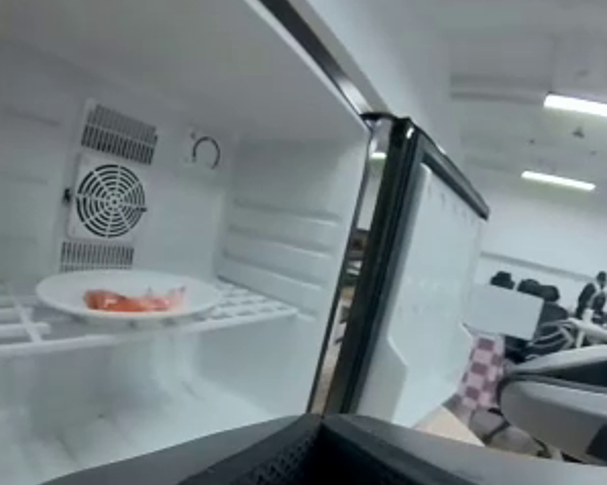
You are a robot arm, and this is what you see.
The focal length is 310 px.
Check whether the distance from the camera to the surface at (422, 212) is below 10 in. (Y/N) N.
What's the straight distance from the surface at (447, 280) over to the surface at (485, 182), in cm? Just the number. 512.0
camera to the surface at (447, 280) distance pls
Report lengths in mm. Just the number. 522
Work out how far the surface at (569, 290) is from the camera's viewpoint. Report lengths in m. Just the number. 3.778
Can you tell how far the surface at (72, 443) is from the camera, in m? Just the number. 0.240
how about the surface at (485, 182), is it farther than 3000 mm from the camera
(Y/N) Y.
